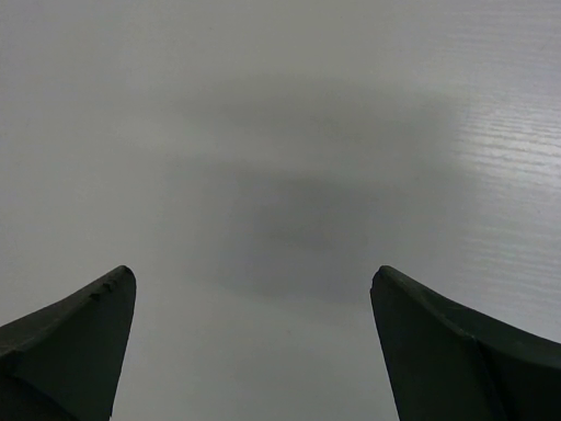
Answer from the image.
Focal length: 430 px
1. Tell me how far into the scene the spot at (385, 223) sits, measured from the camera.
The spot at (385, 223) appears at a camera distance of 26.4 cm.
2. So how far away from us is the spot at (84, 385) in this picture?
Along the camera's viewing axis, the spot at (84, 385) is 10.2 cm out.
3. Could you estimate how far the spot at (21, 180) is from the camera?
From the lens, the spot at (21, 180) is about 35.5 cm away.
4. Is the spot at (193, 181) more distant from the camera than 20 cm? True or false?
True.
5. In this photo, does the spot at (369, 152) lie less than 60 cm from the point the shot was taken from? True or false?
True.
